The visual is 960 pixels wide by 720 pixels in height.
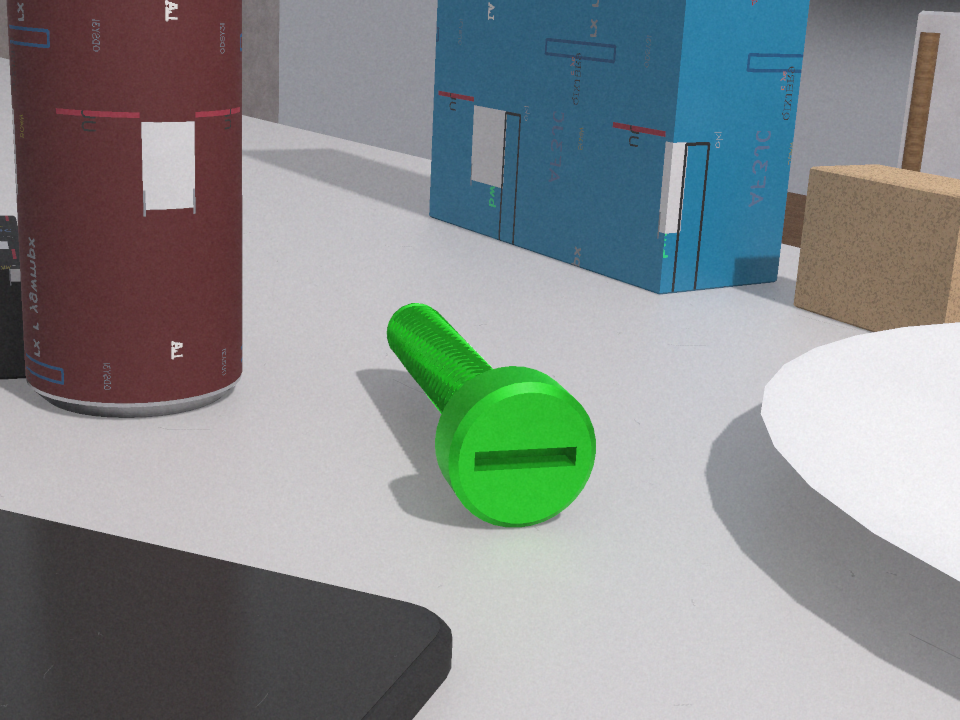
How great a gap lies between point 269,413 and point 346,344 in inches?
2.64

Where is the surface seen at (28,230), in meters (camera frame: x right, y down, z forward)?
(-0.105, -0.030, 0.298)

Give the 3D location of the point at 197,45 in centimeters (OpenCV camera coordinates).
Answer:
(-6.3, -7.0, 28.7)

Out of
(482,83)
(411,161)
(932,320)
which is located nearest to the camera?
(932,320)

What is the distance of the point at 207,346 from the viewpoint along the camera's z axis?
1.011 feet

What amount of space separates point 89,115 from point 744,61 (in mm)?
254

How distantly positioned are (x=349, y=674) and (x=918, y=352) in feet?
0.702

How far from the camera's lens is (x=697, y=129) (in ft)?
1.478

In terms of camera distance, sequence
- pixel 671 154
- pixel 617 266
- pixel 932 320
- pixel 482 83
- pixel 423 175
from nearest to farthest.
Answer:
pixel 932 320, pixel 671 154, pixel 617 266, pixel 482 83, pixel 423 175

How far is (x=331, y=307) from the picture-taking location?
420 millimetres

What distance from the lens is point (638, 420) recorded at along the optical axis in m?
0.324

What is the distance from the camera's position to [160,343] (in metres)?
0.300

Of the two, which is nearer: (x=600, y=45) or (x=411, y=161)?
(x=600, y=45)

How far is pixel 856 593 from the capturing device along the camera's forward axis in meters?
0.234

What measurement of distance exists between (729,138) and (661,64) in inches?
1.48

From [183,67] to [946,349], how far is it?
0.693 ft

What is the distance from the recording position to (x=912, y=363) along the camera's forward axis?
33.4 centimetres

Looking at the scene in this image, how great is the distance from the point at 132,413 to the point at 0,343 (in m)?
0.048

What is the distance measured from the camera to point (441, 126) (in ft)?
1.886

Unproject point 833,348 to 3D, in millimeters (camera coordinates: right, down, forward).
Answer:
(91, -3, 330)

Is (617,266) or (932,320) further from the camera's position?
(617,266)

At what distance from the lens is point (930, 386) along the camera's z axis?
324mm

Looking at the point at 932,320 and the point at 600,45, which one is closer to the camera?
the point at 932,320
